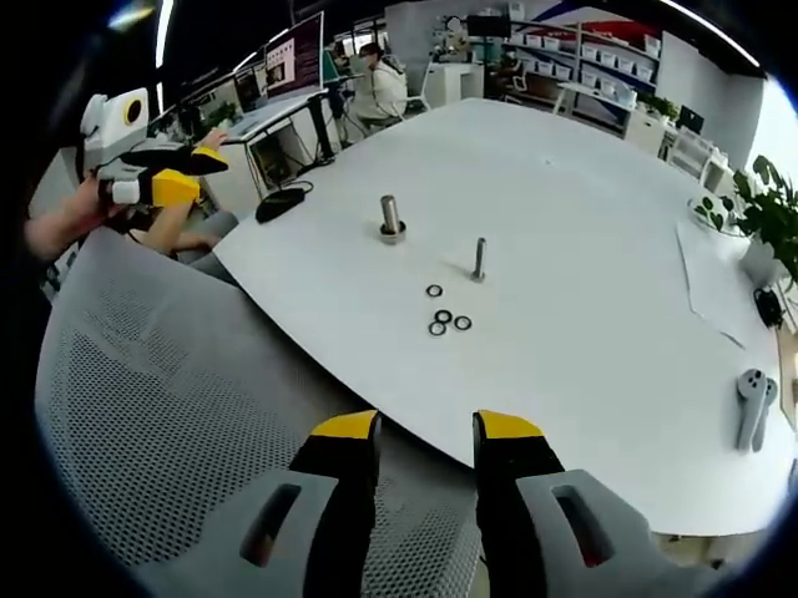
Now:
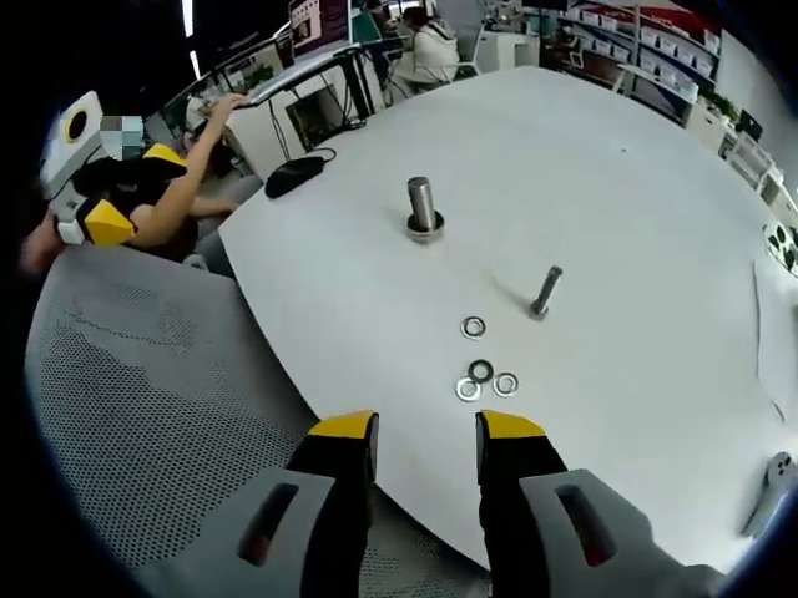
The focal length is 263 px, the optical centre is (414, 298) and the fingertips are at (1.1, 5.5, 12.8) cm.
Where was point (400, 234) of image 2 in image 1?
[373, 239]
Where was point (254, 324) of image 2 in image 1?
[263, 315]
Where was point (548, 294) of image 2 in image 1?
[480, 259]
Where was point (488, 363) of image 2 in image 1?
[448, 311]
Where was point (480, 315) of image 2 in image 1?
[438, 284]
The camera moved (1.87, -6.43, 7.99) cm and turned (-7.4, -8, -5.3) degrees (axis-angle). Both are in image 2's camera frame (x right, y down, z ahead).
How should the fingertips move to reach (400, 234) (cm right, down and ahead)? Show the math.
In image 1: (373, 239)
Lens distortion: small
Without the rotation = (373, 239) rotated by (7.4, 8, 5.3) degrees = (417, 201)
Disparity in y = 201 - 234 = -33 px
Pixels from centre = 201 - 298 = -97 px
Depth = (focal length · move down - pixels from centre · move ahead) / disparity = (263 · (-6.43) - (-97) · 7.99) / (-33) = (-1691.09 - (-775.03)) / (-33) = -916.06 / (-33) = 27.8 cm
Right of the camera ≈ -1.5 cm
Down from the camera ≈ -6.9 cm
From the fingertips = (right, down, depth) - fingertips = (-1.5, -6.9, 27.8) - (1.1, 5.5, 12.8) = (-2.6, -12.4, 15.0) cm
Between the fingers? no
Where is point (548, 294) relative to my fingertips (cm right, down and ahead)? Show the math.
In image 1: (480, 259)
Lens distortion: small
Without the rotation = (480, 259) rotated by (7.4, 8, 5.3) degrees = (528, 229)
Disparity in y = 229 - 294 = -65 px
Pixels from centre = 229 - 298 = -69 px
Depth = (focal length · move down - pixels from centre · move ahead) / disparity = (263 · (-6.43) - (-69) · 7.99) / (-65) = (-1691.09 - (-551.31)) / (-65) = -1139.78 / (-65) = 17.5 cm
Right of the camera ≈ 9.7 cm
Down from the camera ≈ -0.3 cm
From the fingertips = (right, down, depth) - fingertips = (9.7, -0.3, 17.5) - (1.1, 5.5, 12.8) = (8.6, -5.8, 4.7) cm
Between the fingers? no
